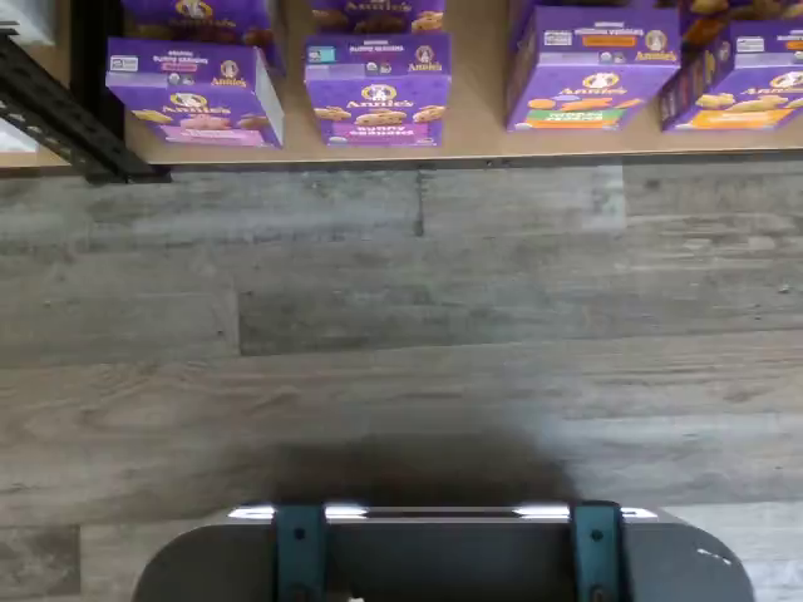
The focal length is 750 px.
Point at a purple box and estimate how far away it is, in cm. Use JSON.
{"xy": [198, 93], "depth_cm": 71.8}
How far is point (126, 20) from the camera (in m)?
0.89
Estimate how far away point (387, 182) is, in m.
0.98
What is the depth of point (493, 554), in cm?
61.1
